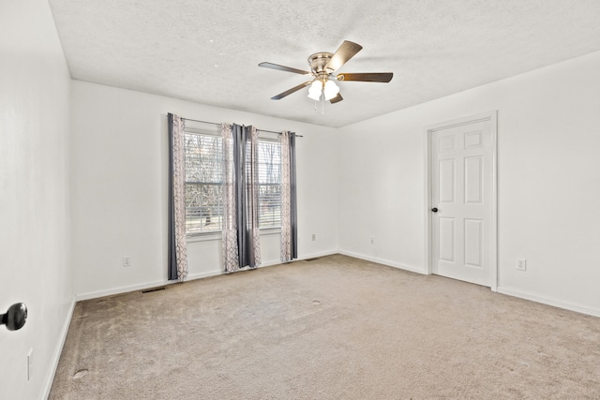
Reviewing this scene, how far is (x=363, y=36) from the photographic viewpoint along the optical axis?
2531 millimetres

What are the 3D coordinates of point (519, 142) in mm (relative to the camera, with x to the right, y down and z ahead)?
(2494, -649, 3385)

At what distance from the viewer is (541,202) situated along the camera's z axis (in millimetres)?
3223

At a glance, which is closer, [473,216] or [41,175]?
[41,175]

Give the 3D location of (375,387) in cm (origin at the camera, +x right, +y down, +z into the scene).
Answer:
(47, 117, 186)

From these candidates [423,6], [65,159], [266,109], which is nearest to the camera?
[423,6]

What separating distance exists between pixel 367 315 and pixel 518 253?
6.45 ft

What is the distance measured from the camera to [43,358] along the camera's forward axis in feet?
5.89

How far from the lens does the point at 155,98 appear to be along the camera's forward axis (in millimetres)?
3941

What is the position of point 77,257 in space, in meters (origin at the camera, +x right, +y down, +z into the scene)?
(-2.55, 0.66, 3.42)

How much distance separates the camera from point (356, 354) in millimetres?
2238

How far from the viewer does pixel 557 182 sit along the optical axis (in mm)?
3107

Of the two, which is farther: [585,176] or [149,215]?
[149,215]

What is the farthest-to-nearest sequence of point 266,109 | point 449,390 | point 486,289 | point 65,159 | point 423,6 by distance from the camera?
point 266,109, point 486,289, point 65,159, point 423,6, point 449,390

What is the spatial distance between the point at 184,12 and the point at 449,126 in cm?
353

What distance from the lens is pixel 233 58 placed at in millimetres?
2928

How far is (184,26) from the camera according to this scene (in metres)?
2.39

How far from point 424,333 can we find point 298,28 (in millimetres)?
2750

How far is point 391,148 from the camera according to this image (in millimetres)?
4891

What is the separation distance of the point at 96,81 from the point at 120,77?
1.24 feet

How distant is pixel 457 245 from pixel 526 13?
9.23ft

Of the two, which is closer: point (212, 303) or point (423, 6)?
point (423, 6)

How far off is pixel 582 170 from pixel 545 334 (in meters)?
1.67
